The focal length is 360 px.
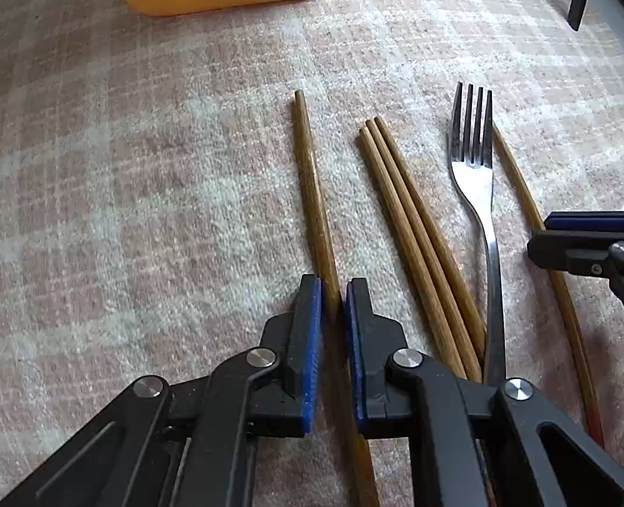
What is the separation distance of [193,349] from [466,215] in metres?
0.121

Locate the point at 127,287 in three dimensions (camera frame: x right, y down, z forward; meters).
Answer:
(-0.066, 0.014, 0.118)

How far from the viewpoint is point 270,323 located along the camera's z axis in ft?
0.330

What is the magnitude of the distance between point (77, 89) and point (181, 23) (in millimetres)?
61

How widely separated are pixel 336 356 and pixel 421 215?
0.065 metres

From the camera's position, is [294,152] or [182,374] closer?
[182,374]

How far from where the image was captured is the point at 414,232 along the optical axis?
0.138 m

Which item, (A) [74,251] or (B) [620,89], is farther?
(B) [620,89]

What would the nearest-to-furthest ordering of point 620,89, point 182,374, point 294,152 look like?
point 182,374
point 294,152
point 620,89

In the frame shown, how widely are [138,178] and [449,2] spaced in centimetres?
21.0

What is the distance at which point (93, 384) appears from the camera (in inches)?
4.29

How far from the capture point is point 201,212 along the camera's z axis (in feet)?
0.421

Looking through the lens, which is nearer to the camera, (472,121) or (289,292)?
(289,292)

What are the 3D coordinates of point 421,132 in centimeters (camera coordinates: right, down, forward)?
(4.9, -5.3, 15.1)

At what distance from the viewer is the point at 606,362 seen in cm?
14.3

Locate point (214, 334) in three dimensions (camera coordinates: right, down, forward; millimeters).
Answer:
(-34, 29, 121)

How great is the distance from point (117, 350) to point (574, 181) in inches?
9.22

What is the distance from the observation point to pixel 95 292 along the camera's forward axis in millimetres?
116

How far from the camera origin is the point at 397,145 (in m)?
0.147

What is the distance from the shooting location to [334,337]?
0.406 ft

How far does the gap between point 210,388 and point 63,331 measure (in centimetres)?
8.0

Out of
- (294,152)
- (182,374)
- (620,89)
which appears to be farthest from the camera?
(620,89)

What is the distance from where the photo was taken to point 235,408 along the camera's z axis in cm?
6.7
